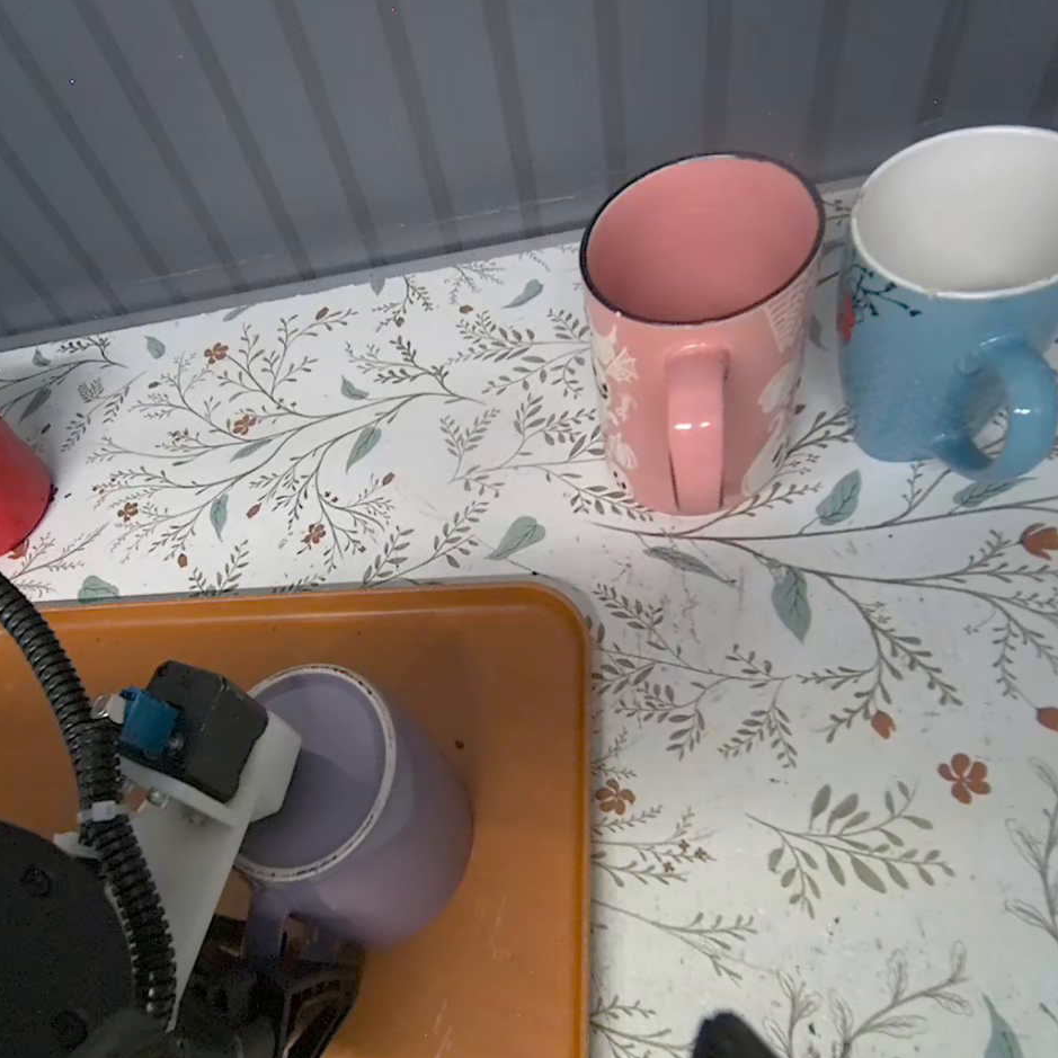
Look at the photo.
[request] Compared to the pink mug at 701,246, does the blue mug at 986,218 lie to the left or the right in this wrist-camera image?
[reply] right
[request] Does the pink mug at 701,246 have a width larger than 4.9 centimetres?
[reply] yes
